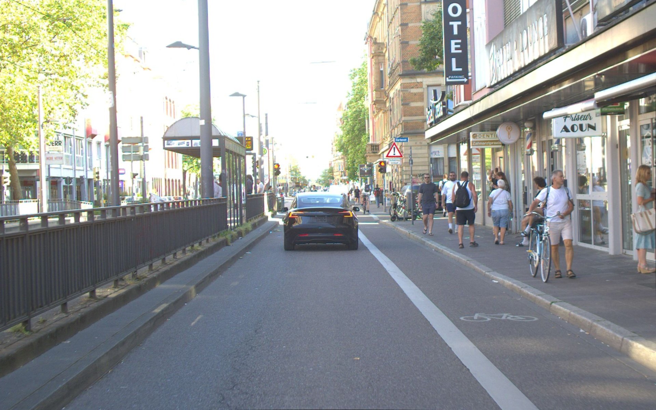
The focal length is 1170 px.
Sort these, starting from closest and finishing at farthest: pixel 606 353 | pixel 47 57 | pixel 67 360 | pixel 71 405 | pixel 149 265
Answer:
1. pixel 71 405
2. pixel 67 360
3. pixel 606 353
4. pixel 149 265
5. pixel 47 57

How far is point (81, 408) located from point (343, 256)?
18.1m

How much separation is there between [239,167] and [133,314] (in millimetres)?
19090

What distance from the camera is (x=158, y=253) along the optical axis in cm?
1635

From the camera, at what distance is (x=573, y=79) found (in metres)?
20.4

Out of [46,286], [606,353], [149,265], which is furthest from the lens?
[149,265]

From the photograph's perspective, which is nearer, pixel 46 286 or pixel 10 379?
pixel 10 379

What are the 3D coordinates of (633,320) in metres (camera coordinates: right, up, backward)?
(3.21, -1.24, -12.23)

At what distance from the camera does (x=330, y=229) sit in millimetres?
27888

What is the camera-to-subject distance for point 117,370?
31.7 feet

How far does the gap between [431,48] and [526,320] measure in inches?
2407

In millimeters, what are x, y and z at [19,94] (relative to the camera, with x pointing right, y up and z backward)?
(-15407, 5293, -58832)

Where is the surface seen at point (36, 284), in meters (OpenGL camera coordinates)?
(-2.38, -0.69, -9.62)

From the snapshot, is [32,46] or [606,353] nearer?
[606,353]

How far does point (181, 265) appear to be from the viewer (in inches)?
714

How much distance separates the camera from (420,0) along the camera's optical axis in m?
73.5

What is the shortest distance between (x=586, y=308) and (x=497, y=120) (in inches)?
674

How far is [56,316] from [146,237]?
14.7ft

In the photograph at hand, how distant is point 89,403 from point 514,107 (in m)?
20.2

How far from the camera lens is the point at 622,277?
56.7 feet

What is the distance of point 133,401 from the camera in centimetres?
843

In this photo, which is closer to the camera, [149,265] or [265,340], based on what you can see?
[265,340]

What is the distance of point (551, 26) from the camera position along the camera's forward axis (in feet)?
71.4
